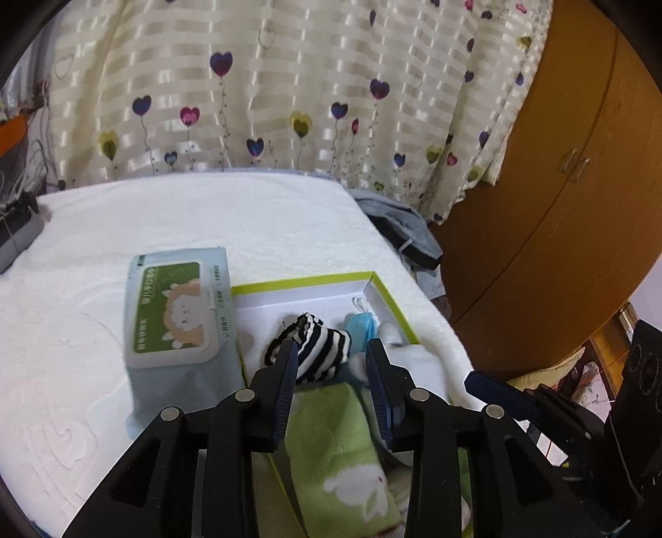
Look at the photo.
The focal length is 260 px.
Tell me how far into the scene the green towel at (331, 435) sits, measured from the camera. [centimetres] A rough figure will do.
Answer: Depth: 13 cm.
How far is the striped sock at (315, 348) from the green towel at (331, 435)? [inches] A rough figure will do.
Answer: Approximately 2 in.
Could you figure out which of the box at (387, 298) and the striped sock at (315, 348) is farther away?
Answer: The box.
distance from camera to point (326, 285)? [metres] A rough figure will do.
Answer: About 0.25 m from the camera.
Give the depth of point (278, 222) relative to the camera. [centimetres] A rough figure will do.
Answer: Maybe 34 cm.
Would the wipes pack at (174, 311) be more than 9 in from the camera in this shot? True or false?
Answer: false
